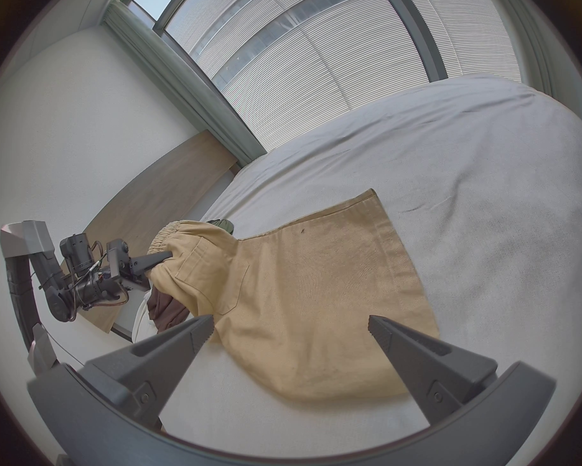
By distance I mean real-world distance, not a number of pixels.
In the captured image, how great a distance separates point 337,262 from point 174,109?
1.702m

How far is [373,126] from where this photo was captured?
0.460 meters

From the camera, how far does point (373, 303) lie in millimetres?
154

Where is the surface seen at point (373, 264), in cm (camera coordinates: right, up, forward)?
(9.8, -3.7, 18.2)

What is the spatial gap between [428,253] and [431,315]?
0.221ft

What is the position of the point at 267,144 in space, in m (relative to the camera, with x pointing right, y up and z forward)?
(-0.195, 0.746, 1.290)

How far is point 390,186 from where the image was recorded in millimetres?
244

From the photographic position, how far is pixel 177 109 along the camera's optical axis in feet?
3.362

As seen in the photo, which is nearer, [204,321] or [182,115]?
[204,321]

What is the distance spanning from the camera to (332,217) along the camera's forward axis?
0.269 meters

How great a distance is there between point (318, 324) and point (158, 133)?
4.911ft

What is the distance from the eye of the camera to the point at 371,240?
0.202 m

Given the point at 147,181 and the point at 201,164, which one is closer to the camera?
the point at 147,181

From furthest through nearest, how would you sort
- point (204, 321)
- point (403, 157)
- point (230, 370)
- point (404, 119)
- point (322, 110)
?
1. point (322, 110)
2. point (404, 119)
3. point (403, 157)
4. point (230, 370)
5. point (204, 321)

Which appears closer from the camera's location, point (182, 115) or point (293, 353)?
point (293, 353)

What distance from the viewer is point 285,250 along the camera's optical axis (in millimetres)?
286

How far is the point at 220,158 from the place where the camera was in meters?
1.222

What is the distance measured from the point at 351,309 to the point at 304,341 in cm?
6.4

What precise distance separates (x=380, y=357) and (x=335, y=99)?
131.5 cm

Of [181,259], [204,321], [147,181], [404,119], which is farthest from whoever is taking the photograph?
[147,181]

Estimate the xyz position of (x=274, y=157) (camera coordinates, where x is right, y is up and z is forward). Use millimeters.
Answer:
(-98, 447, 929)

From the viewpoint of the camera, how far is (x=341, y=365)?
0.126 meters

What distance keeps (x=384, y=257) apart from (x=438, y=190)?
5.15 inches
